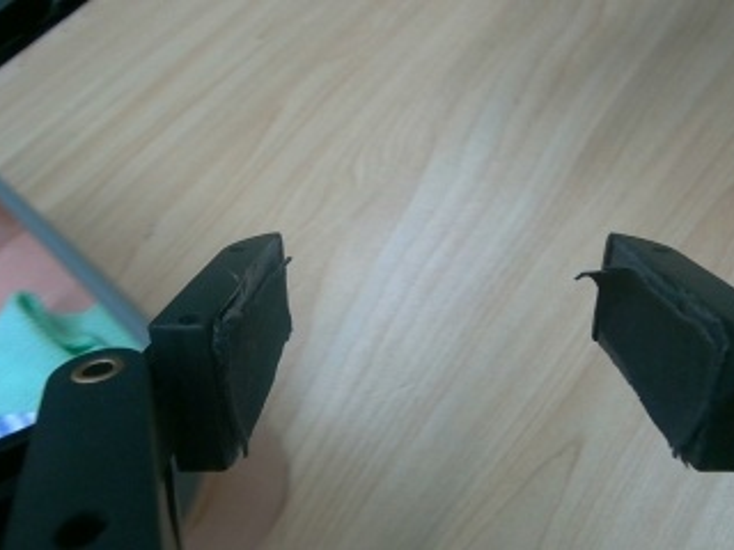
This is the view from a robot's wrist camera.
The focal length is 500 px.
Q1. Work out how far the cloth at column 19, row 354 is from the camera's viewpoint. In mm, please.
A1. Roughly 221 mm from the viewpoint.

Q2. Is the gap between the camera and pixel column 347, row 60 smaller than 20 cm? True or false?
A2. False

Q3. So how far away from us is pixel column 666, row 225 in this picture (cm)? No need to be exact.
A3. It's 20 cm away.

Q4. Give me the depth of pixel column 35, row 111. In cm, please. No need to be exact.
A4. Looks like 36 cm.

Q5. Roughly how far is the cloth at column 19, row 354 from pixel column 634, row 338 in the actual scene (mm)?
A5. roughly 237 mm

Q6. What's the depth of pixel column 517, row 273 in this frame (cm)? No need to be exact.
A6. About 21 cm.

